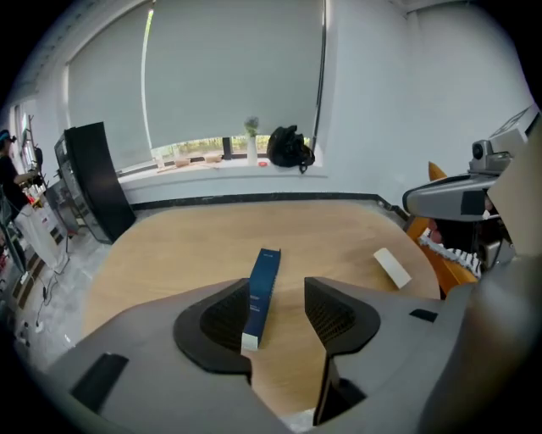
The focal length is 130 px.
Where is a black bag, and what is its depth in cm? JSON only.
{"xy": [291, 148], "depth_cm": 95.1}
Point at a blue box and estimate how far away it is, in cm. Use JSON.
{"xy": [261, 294], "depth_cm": 19.0}
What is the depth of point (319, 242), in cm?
31.0
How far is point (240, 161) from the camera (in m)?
1.180
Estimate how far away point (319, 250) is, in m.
0.289
